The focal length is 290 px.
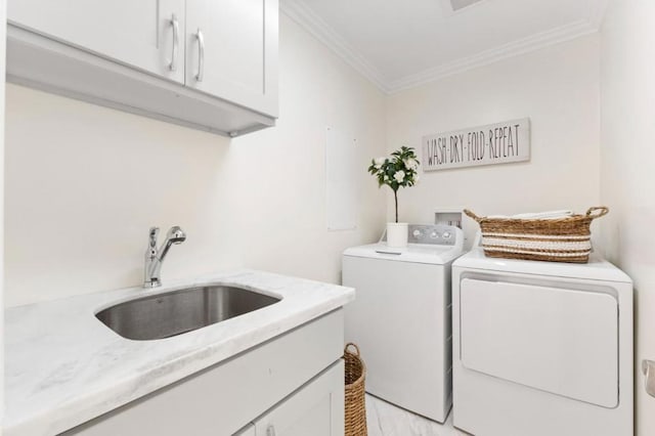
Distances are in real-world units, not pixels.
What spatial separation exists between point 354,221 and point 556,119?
1.59 meters

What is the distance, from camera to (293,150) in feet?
5.85

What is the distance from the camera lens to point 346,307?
6.80ft

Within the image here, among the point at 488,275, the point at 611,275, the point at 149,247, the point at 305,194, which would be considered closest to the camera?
the point at 149,247

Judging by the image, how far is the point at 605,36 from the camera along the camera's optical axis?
1757 mm

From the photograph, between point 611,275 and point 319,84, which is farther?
point 319,84

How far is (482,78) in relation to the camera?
7.54 ft

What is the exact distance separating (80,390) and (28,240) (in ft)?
2.34

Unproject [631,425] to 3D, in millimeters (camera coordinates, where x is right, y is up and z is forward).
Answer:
(1327, -903, 1263)

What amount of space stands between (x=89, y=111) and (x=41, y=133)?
159mm

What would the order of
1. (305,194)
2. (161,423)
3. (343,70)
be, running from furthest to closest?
(343,70)
(305,194)
(161,423)

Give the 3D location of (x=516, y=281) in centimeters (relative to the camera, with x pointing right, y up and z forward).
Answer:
(98, -33, 151)

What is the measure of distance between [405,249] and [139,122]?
1669mm

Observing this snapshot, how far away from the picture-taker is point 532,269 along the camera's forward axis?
4.77 feet

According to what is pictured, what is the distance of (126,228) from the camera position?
3.61ft

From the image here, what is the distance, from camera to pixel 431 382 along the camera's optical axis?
1.73m

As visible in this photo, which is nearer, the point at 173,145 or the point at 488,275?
the point at 173,145

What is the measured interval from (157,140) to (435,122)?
217 centimetres

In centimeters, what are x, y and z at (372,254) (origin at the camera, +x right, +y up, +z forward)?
(30, -24, 194)

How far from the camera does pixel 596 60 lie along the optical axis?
6.27 feet

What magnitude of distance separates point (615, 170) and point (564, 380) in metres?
1.10

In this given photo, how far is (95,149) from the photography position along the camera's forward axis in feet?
3.38
